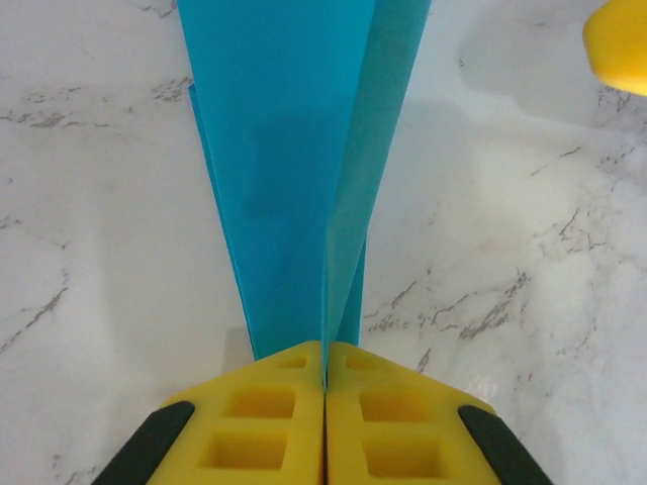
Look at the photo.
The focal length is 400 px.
* **the narrow turquoise paper plane alignment move from the gripper axis:** 8 mm to the left and 56 mm up.
* **TCP approach offset of the narrow turquoise paper plane:** 61 mm.
